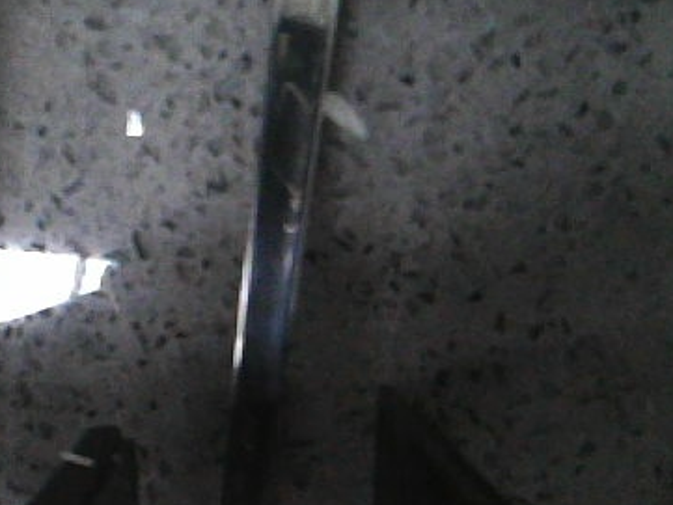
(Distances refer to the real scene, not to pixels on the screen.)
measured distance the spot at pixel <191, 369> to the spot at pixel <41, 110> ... 41 mm
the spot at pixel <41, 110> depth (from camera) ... 120 mm
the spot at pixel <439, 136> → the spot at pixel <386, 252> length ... 17 mm
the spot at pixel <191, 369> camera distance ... 128 mm
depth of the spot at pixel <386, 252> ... 126 mm
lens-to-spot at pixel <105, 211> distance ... 123 mm
